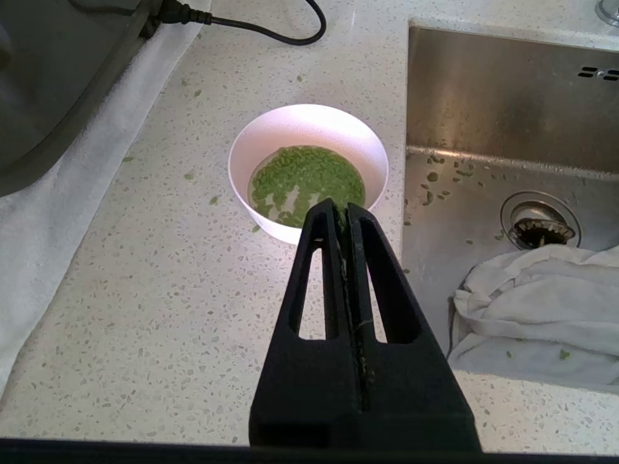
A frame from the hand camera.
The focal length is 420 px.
Input: Based on this photo, what's the distance between the surface at (168, 147) and the surface at (233, 104)? Roughly is fine.
Output: About 77 mm.
Input: Verify: the surface at (449, 164) has smaller depth from the camera than the surface at (233, 104).
Output: No
Input: Could you figure out which of the surface at (233, 314) and the surface at (599, 202) is farther away?
Output: The surface at (599, 202) is the more distant one.
Input: The surface at (328, 165) is how far from the camera? Roughly is fine.
Output: 347 mm, roughly.
Input: Give the depth of the surface at (27, 202) relative to the camera. Roughly is fine.
Output: Around 333 mm.
Input: Quick one: depth of the surface at (168, 147)? Roughly is fine.
Output: Roughly 375 mm from the viewpoint.
Input: The surface at (599, 202) from the surface at (449, 164), distance? Roughly is fine.
Output: Estimated: 233 mm.
